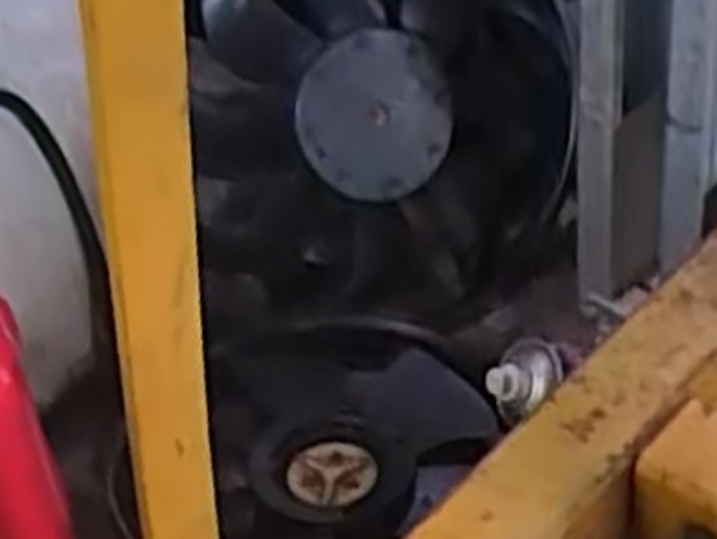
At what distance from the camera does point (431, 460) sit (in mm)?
969

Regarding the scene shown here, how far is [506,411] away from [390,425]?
132mm

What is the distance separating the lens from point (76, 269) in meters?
1.02

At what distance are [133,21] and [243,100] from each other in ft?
2.01

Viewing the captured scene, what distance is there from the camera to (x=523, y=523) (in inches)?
30.54

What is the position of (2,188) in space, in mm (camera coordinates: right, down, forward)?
(-231, -52, 959)

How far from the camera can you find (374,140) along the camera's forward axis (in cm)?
109.6

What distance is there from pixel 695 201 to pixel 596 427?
0.22 metres

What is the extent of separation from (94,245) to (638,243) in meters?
0.39

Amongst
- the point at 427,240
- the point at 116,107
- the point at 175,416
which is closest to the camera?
the point at 116,107

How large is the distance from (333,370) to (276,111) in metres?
0.19

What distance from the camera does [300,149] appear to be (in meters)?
1.08

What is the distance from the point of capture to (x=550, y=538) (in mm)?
773

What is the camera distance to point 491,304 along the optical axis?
1.15 meters

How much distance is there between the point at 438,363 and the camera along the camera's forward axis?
41.51 inches

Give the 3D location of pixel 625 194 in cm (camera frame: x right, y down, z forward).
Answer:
(19.3, -5.4, 105.6)

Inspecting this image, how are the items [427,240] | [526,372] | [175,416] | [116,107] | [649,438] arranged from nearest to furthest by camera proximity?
[116,107] → [175,416] → [649,438] → [526,372] → [427,240]

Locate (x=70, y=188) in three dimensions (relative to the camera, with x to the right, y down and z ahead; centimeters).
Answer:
(-19.2, -5.4, 98.5)

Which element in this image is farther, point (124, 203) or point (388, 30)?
point (388, 30)

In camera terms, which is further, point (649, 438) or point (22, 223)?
point (22, 223)

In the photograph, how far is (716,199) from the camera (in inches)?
38.54

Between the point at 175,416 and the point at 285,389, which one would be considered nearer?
the point at 175,416

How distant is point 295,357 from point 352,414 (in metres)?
0.06
